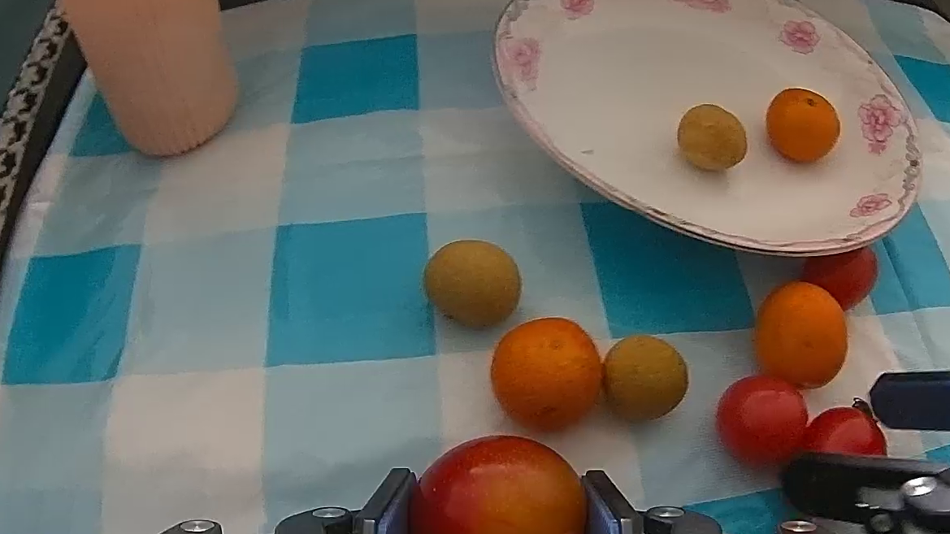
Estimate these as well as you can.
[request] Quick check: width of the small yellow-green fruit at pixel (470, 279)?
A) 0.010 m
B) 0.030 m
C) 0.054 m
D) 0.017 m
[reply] B) 0.030 m
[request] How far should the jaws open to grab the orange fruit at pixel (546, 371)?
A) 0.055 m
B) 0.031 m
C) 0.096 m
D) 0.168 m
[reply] B) 0.031 m
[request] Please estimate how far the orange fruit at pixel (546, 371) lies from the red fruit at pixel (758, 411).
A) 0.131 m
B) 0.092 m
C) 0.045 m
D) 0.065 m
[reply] D) 0.065 m
